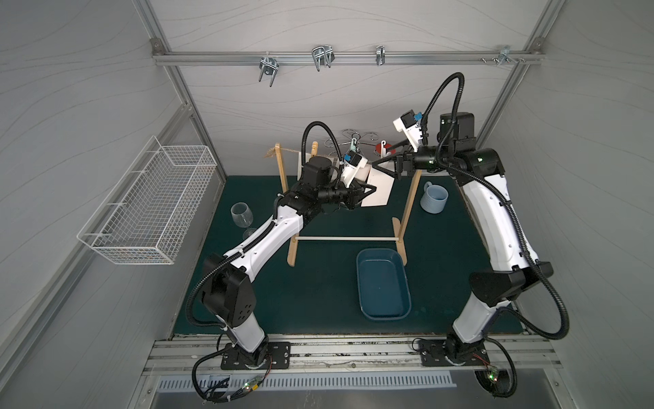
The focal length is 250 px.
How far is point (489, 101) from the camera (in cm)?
98.2
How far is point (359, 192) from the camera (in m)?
0.647
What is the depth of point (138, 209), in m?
0.679
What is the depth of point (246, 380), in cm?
70.5
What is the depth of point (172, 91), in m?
0.887
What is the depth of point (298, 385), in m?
0.707
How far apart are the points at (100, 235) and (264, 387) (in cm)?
57.2
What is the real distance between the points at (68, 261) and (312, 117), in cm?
81.0
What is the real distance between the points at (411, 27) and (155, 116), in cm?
85.8
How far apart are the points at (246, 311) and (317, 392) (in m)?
0.409
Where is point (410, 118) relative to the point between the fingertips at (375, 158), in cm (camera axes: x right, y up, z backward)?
6.2, 7.5, 10.1
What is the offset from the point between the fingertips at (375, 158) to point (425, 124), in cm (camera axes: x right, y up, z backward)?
10.2, 6.3, 9.0
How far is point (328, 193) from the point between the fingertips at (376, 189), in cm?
15.9
